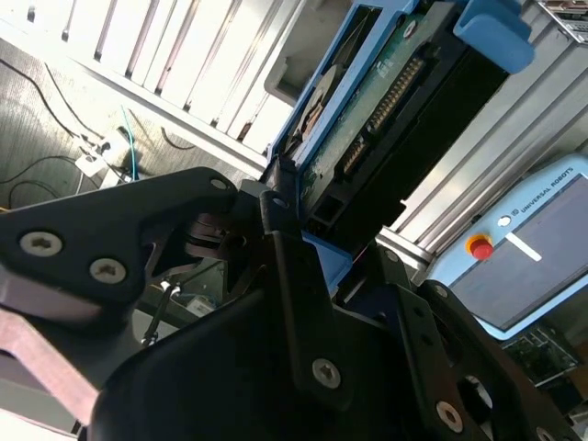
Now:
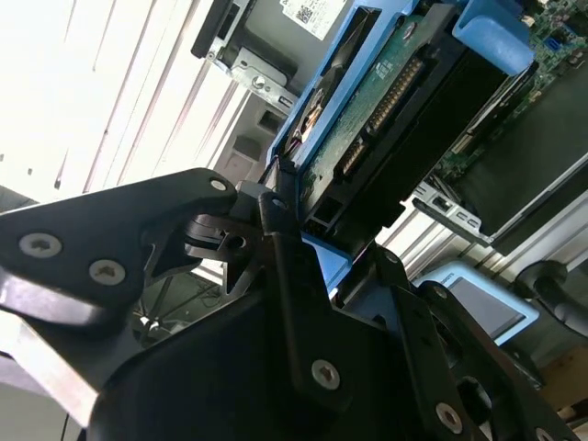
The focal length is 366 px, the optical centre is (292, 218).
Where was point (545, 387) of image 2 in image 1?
[582, 366]
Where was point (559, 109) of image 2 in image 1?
out of view
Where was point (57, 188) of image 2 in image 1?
[98, 61]
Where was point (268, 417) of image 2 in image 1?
on the gripper
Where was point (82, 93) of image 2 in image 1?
out of view
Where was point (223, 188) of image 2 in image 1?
on the gripper
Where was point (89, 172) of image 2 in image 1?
[139, 36]
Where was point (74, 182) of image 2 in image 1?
[120, 51]
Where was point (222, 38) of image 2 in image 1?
out of view
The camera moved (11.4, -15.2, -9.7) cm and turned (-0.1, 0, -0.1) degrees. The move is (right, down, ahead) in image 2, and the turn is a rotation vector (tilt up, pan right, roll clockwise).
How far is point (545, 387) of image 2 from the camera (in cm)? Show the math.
Match in image 1: (582, 366)
Lens distortion: small
Corrected for the turn = (582, 366) rotated by (0.1, 0, 0.1) degrees = (582, 366)
Parallax in x = 582 - 545 = 37 px
Pixels from centre = 582 - 292 = 290 px
Depth = (focal length × move right - pixels from centre × move ahead) / parallax = (366 × 11.4 - 290 × (-9.7)) / 37 = (4172.4 - (-2813)) / 37 = 6985.4 / 37 = 188.8 cm
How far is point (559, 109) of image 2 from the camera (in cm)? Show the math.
Match in image 1: out of view, so can't triangulate
Depth by eye ≈ 39.3 cm
